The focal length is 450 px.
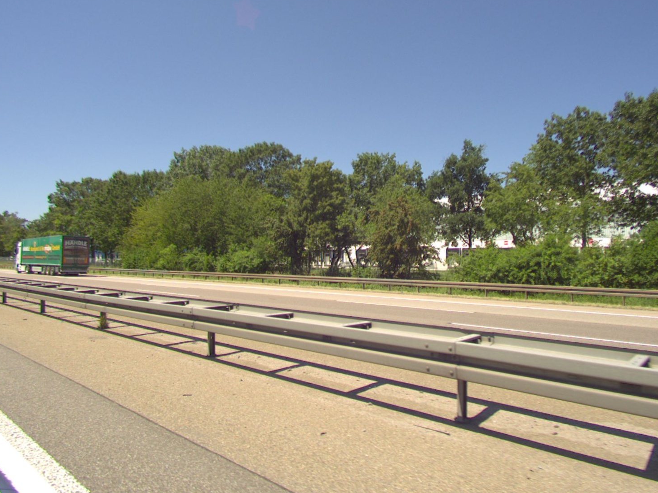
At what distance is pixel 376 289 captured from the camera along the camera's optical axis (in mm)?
29321

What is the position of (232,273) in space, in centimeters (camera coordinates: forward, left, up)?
(4223, 900, -250)

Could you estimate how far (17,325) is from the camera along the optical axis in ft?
32.3

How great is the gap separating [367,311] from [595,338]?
693 centimetres

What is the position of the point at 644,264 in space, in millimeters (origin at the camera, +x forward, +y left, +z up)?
(20135, -14440, -805)

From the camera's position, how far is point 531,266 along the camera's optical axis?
76.5ft

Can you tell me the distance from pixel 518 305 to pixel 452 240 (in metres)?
20.1

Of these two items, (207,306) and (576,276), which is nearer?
(207,306)

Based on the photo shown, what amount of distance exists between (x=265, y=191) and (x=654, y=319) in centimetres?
4658

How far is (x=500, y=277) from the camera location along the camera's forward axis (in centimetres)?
2443

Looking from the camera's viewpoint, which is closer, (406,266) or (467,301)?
(467,301)

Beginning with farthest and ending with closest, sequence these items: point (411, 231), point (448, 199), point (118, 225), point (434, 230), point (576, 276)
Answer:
1. point (118, 225)
2. point (448, 199)
3. point (434, 230)
4. point (411, 231)
5. point (576, 276)

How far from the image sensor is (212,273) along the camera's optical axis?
45492 millimetres

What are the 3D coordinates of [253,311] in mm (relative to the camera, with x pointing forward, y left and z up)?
(13571, 2290, -1896)

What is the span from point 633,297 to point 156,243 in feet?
181

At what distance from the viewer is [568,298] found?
21.6m

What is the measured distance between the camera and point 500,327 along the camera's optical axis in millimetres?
10840

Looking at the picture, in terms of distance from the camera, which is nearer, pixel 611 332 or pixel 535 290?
pixel 611 332

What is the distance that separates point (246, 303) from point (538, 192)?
1064 inches

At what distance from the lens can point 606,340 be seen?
350 inches

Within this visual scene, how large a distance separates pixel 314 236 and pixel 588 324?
2275 cm

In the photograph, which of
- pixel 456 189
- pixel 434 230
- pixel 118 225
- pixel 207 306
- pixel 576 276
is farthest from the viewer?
pixel 118 225

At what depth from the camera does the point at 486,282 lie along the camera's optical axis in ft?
82.6
